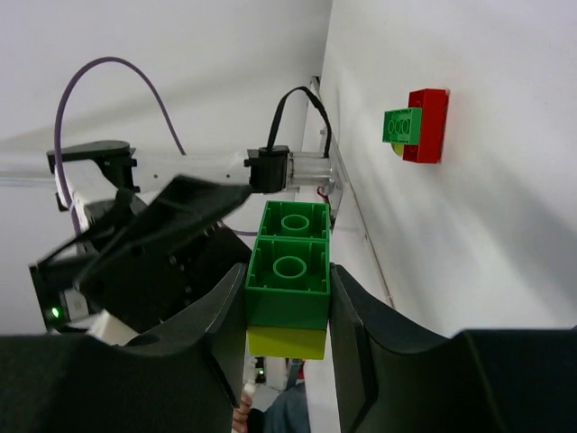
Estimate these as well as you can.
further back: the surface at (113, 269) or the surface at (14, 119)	The surface at (14, 119)
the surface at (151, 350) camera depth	62 mm
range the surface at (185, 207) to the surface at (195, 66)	753 mm
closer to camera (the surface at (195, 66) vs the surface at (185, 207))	The surface at (185, 207)
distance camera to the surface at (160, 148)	1013 mm
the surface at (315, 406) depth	803 mm
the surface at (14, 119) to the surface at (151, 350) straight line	1151 mm
